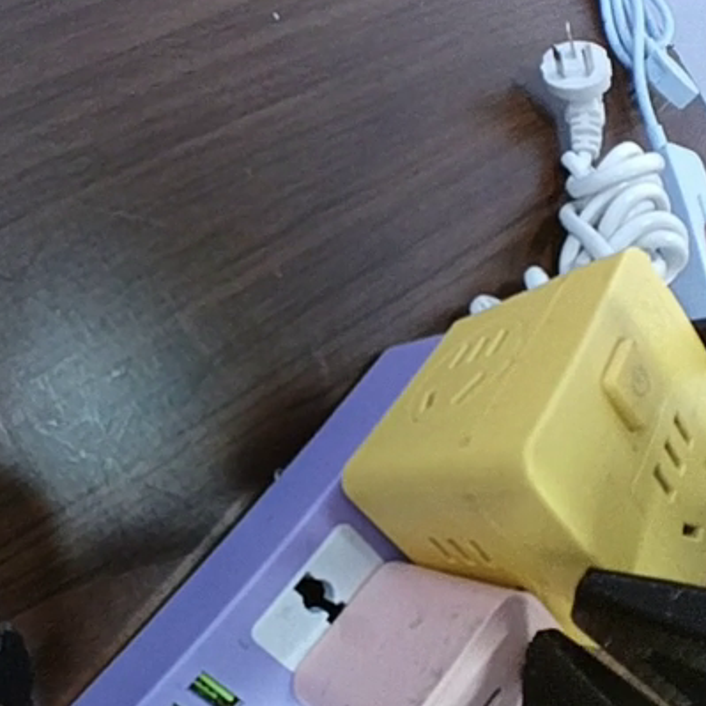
to line up with the gripper, the pink plug seen at column 423, row 685 should go in the frame to the left.
Horizontal centring requires the purple strip seen at column 220, row 629 to move toward the right.
